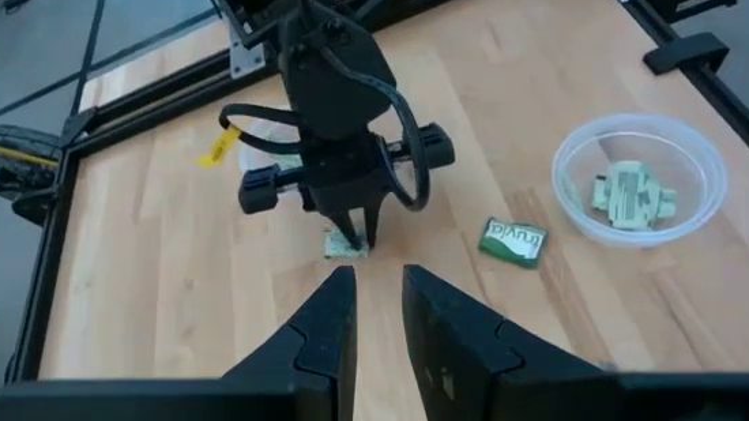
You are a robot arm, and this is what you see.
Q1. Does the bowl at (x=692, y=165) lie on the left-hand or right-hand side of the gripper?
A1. Right

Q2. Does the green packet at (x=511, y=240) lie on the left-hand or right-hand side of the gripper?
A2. Right

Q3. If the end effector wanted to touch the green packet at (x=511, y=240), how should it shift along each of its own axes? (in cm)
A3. Right 13.8 centimetres, down 10.2 centimetres and forward 24.2 centimetres

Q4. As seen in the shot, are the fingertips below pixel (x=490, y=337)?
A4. No

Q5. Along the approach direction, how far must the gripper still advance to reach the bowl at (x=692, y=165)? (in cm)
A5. Around 21.5 centimetres

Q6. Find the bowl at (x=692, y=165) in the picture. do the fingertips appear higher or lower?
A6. Lower

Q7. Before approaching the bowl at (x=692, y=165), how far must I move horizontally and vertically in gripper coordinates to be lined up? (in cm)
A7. Right 25.2 centimetres and down 2.9 centimetres

